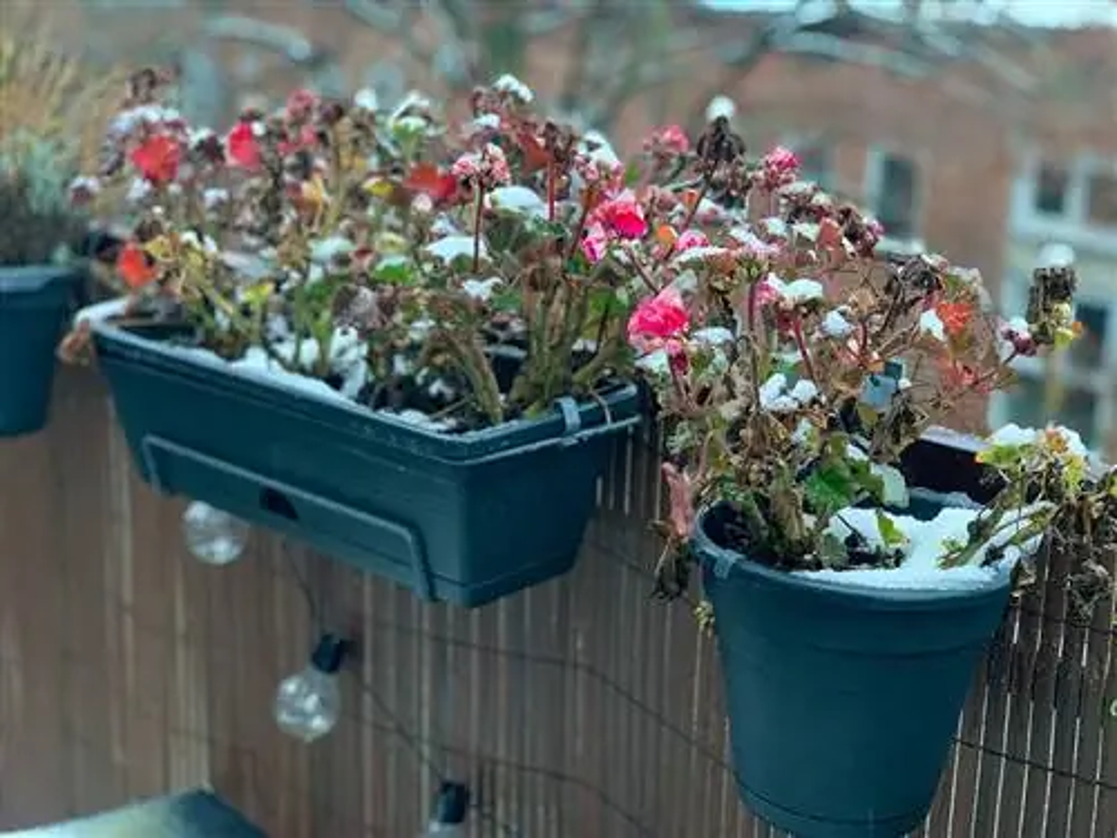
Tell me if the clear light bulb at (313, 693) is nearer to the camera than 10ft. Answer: yes
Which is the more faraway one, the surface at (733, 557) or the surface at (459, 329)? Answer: the surface at (459, 329)
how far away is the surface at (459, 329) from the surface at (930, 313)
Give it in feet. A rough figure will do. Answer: 1ft
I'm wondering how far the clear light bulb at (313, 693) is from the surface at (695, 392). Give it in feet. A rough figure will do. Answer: 2ft
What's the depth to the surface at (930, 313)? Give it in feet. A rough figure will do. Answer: 4ft
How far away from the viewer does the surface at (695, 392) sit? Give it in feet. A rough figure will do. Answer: 5ft
